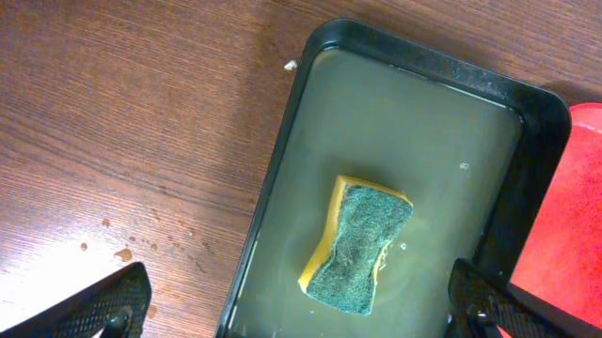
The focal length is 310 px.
The depth at the sponge @ column 371, row 210 is 0.216 m.
The left-right offset of the sponge @ column 371, row 210 with respect to the end effector is 0.050 m right.
